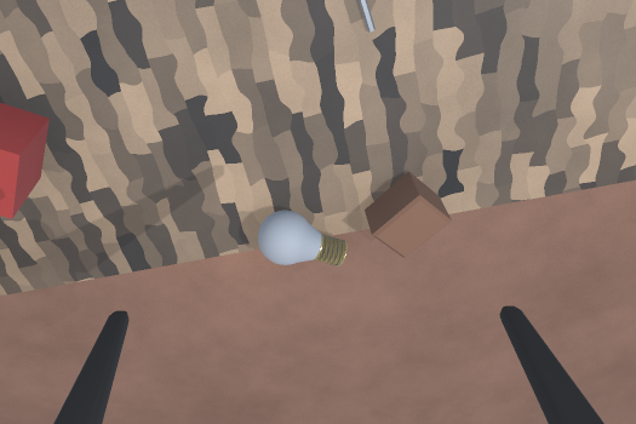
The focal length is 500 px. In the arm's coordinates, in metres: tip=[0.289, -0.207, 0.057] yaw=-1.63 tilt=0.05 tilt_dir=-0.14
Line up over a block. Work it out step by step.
Block: pixel (406, 215)
Where the gripper would land: (290, 95)
Offset right in the picture ≈ 0.052 m
Offset up in the picture ≈ -0.048 m
Picture right, in the arm's axes = (cos(yaw), sin(yaw)) = (cos(-1.63), sin(-1.63)) = (-0.059, -0.998)
Picture up, in the arm's axes = (-sin(yaw), cos(yaw)) = (0.998, -0.059)
Move = offset right × picture right + offset up × picture up = 0.052 × (-0.059, -0.998) + (-0.048) × (0.998, -0.059) = (-0.051, -0.049) m
New position = tip + move = (0.289, -0.207) + (-0.051, -0.049) = (0.238, -0.256) m
Length of the move = √((-0.051)² + (-0.049)²) = 0.071 m
Already lined up (within 0.02 m)? 0.071 ≥ 0.02, so no
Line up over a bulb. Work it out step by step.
Bulb: pixel (297, 241)
Where the gripper would land: (290, 95)
Offset right in the picture ≈ 0.003 m
Offset up in the picture ≈ -0.062 m
Picture right, in the arm's axes = (cos(yaw), sin(yaw)) = (cos(-1.63), sin(-1.63)) = (-0.059, -0.998)
Picture up, in the arm's axes = (-sin(yaw), cos(yaw)) = (0.998, -0.059)
Move = offset right × picture right + offset up × picture up = 0.003 × (-0.059, -0.998) + (-0.062) × (0.998, -0.059) = (-0.062, 0.001) m
New position = tip + move = (0.289, -0.207) + (-0.062, 0.001) = (0.227, -0.206) m
Length of the move = √((-0.062)² + 0.001²) = 0.062 m
Already lined up (within 0.02 m)? 0.062 ≥ 0.02, so no
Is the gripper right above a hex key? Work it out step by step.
Hex key: pixel (365, 5)
Where the gripper would land: (290, 95)
Offset right in the picture ≈ 0.028 m
Offset up in the picture ≈ 0.037 m
Picture right, in the arm's axes = (cos(yaw), sin(yaw)) = (cos(-1.63), sin(-1.63)) = (-0.059, -0.998)
Picture up, in the arm's axes = (-sin(yaw), cos(yaw)) = (0.998, -0.059)
Move = offset right × picture right + offset up × picture up = 0.028 × (-0.059, -0.998) + 0.037 × (0.998, -0.059) = (0.035, -0.030) m
New position = tip + move = (0.289, -0.207) + (0.035, -0.030) = (0.324, -0.237) m
Length of the move = √(0.035² + (-0.030)²) = 0.046 m
Lined up (within 0.02 m)? 0.046 ≥ 0.02, so no
